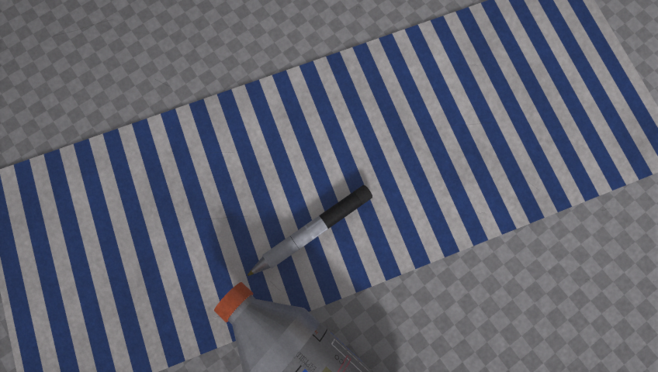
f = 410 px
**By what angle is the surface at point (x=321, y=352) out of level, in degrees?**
40 deg

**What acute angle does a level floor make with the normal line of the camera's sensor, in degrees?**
78 deg

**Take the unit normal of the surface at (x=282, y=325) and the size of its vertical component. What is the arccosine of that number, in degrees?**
43 deg

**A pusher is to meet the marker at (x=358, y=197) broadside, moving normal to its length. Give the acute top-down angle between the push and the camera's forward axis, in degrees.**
35 deg

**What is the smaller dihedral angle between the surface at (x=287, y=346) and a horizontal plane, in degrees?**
16 deg

